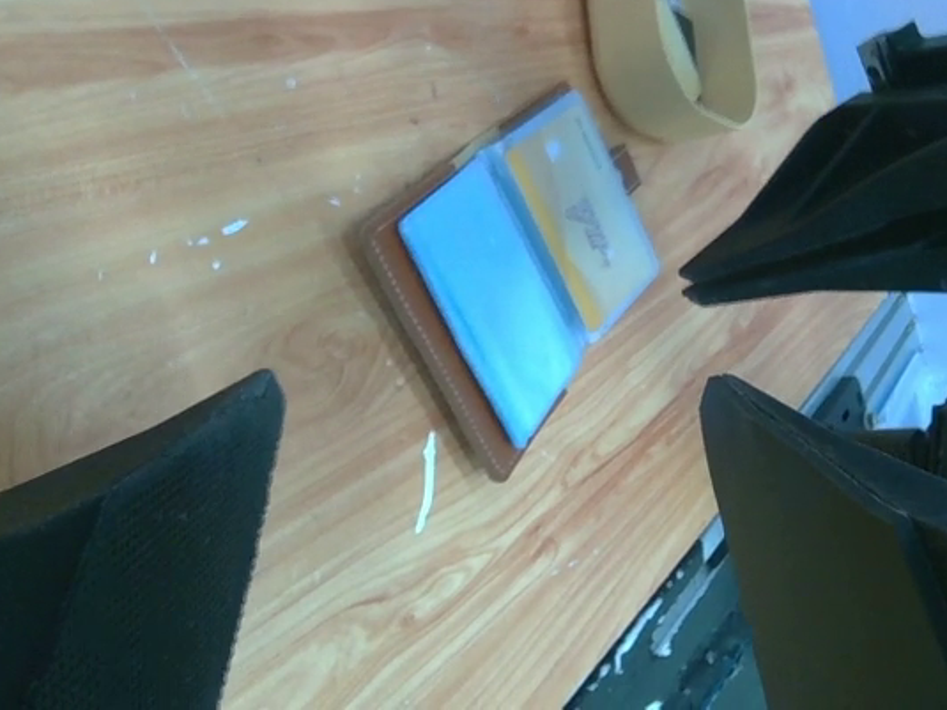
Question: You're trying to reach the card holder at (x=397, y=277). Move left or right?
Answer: Should be left.

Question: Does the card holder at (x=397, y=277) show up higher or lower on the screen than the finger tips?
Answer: The card holder at (x=397, y=277) is higher in the shot.

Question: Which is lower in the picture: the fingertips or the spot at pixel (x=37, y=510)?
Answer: The spot at pixel (x=37, y=510) is lower in the picture.

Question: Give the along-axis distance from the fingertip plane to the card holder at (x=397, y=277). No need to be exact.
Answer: I'd say 3 in.

